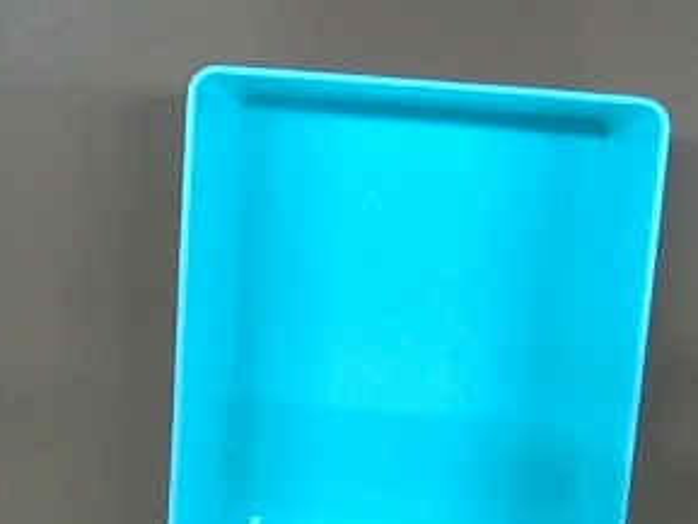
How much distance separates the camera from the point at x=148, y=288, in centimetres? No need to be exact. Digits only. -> 59
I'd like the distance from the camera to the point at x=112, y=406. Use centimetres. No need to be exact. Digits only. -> 61
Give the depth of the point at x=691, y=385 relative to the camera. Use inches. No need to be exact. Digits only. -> 23
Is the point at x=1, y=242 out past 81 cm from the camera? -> nope
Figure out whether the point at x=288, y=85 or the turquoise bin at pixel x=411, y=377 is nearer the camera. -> point at x=288, y=85
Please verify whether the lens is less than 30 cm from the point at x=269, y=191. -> nope
